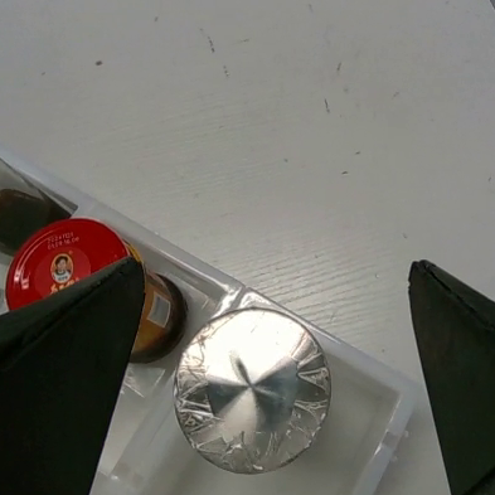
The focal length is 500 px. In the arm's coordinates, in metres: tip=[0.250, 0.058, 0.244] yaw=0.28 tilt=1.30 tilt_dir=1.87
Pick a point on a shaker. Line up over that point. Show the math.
Shaker: pixel (253, 388)
Where the gripper would land: (295, 321)
Offset right in the image ≈ -0.017 m
Offset up in the image ≈ -0.028 m
Image right, in the arm's axes = (cos(yaw), sin(yaw)) = (cos(0.28), sin(0.28)) = (0.961, 0.276)
Image up, in the arm's axes = (-sin(yaw), cos(yaw)) = (-0.276, 0.961)
Move = offset right × image right + offset up × image up = -0.017 × (0.961, 0.276) + (-0.028) × (-0.276, 0.961) = (-0.009, -0.032) m
New position = tip + move = (0.250, 0.058) + (-0.009, -0.032) = (0.241, 0.026) m
Length of the move = √((-0.009)² + (-0.032)²) = 0.033 m
Lined up to begin with (within 0.02 m)? 0.033 ≥ 0.02, so no
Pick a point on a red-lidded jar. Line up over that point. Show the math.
Red-lidded jar: pixel (67, 266)
Where the gripper would land: (295, 321)
Offset right in the image ≈ -0.120 m
Offset up in the image ≈ 0.032 m
Image right, in the arm's axes = (cos(yaw), sin(yaw)) = (cos(0.28), sin(0.28)) = (0.961, 0.276)
Image up, in the arm's axes = (-sin(yaw), cos(yaw)) = (-0.276, 0.961)
Move = offset right × image right + offset up × image up = -0.120 × (0.961, 0.276) + 0.032 × (-0.276, 0.961) = (-0.124, -0.002) m
New position = tip + move = (0.250, 0.058) + (-0.124, -0.002) = (0.126, 0.056) m
Length of the move = √((-0.124)² + (-0.002)²) = 0.124 m
Lined up to begin with (within 0.02 m)? 0.124 ≥ 0.02, so no
